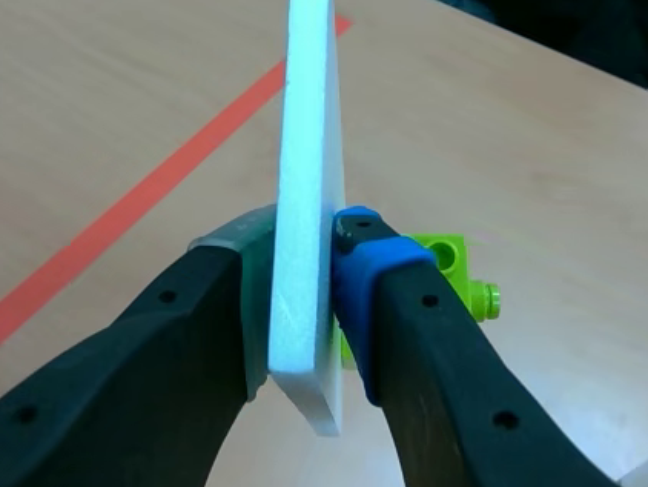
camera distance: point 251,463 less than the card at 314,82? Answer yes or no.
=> No
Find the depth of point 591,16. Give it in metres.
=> Around 0.682 metres
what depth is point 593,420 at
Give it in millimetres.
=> Around 342 millimetres
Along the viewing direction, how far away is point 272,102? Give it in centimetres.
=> Around 47.0 centimetres
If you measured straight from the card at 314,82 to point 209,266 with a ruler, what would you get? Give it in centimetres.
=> Around 3.7 centimetres
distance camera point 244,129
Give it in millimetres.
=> Around 448 millimetres
